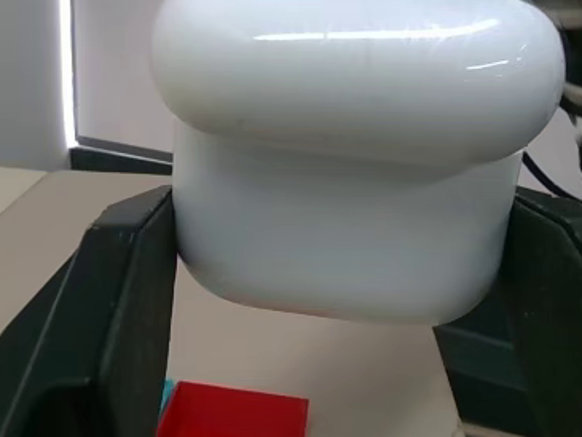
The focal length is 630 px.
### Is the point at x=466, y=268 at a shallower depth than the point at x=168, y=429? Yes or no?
Yes.

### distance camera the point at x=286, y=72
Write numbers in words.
Seven centimetres.

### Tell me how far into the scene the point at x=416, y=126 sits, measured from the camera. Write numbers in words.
Seven centimetres.

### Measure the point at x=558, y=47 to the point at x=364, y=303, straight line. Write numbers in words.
Four centimetres.

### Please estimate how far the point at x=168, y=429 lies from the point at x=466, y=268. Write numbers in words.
Twenty-seven centimetres.

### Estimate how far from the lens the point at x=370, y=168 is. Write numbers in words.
Eight centimetres.

